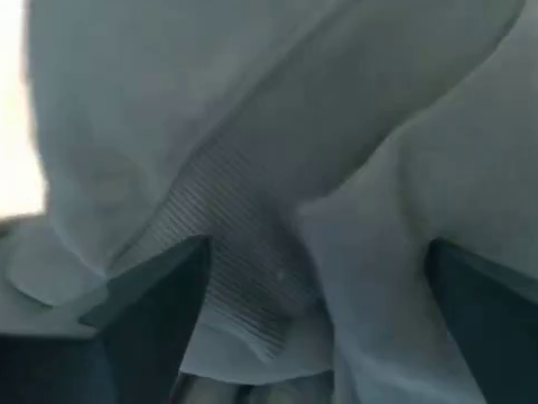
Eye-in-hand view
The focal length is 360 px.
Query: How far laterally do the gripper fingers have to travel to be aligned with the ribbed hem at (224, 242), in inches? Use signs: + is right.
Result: -1.2
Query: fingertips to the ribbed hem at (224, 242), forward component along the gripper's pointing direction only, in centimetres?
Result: 0.5
